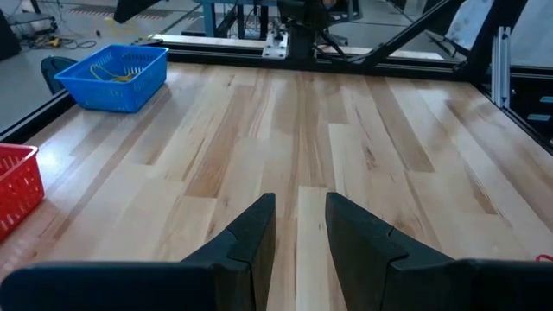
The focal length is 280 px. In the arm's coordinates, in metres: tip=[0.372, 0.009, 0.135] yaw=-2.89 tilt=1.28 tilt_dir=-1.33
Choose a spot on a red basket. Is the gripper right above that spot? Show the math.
Red basket: at (22, 189)
Spot straight below the gripper: below the image
Gap right in the image ≈ -0.250 m
Gap up in the image ≈ 0.115 m
Image right, in the arm's axes = (cos(yaw), sin(yaw)) = (cos(-2.89), sin(-2.89)) = (-0.969, -0.249)
Image up, in the arm's axes = (-sin(yaw), cos(yaw)) = (0.249, -0.969)
Move = gap right · image right + gap up · image up = -0.250 · (-0.969, -0.249) + 0.115 · (0.249, -0.969) = (0.271, -0.049) m
New position = tip + move = (0.372, 0.009) + (0.271, -0.049) = (0.643, -0.040) m
Length of the move = √(0.271² + (-0.049)²) = 0.275 m
Lined up (within 0.02 m)? 0.275 ≥ 0.02, so no
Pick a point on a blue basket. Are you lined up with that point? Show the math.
Blue basket: at (102, 94)
Spot straight below the gripper: below the image
Gap right in the image ≈ -0.268 m
Gap up in the image ≈ 0.305 m
Image right, in the arm's axes = (cos(yaw), sin(yaw)) = (cos(-2.89), sin(-2.89)) = (-0.969, -0.249)
Image up, in the arm's axes = (-sin(yaw), cos(yaw)) = (0.249, -0.969)
Move = gap right · image right + gap up · image up = -0.268 · (-0.969, -0.249) + 0.305 · (0.249, -0.969) = (0.336, -0.229) m
New position = tip + move = (0.372, 0.009) + (0.336, -0.229) = (0.708, -0.220) m
Length of the move = √(0.336² + (-0.229)²) = 0.407 m
Lined up (within 0.02 m)? 0.407 ≥ 0.02, so no
